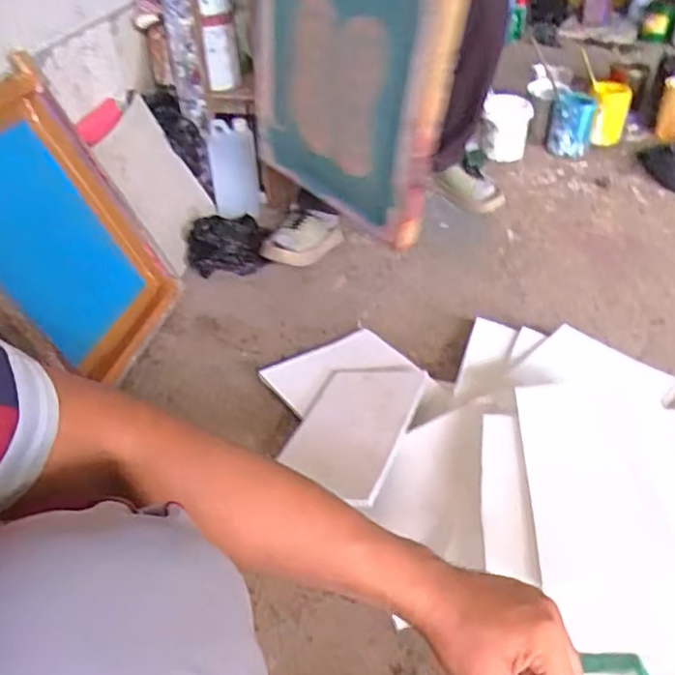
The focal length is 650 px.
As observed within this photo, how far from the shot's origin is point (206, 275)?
129.5 cm

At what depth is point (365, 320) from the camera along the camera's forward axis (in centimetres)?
117.3

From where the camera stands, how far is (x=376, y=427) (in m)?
0.874

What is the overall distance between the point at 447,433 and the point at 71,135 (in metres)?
0.767

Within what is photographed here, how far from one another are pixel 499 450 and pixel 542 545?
0.437 feet

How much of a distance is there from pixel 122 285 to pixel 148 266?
6.1 cm

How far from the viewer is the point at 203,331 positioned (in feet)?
3.846

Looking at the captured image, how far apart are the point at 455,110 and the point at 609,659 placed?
3.580ft

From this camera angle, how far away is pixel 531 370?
3.181 feet

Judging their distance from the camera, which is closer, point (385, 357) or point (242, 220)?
point (385, 357)

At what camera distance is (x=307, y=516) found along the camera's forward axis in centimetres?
43.8

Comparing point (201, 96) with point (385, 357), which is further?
point (201, 96)

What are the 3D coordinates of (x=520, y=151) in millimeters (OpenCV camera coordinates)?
(462, -469, 1632)

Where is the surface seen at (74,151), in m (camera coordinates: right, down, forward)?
(-0.432, -0.306, 1.066)

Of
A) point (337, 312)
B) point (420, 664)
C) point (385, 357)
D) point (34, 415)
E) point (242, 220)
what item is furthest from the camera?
point (242, 220)

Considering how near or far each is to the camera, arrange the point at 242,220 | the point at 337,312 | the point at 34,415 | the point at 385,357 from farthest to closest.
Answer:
1. the point at 242,220
2. the point at 337,312
3. the point at 385,357
4. the point at 34,415

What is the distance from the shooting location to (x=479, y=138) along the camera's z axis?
158.2cm

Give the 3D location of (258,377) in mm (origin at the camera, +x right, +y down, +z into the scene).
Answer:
(-126, 64, 1038)

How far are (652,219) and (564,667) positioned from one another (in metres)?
1.209

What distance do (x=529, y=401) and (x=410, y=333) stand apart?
13.99 inches

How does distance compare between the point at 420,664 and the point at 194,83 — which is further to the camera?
the point at 194,83

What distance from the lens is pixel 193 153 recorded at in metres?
1.357

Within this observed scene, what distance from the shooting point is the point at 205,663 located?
251 millimetres
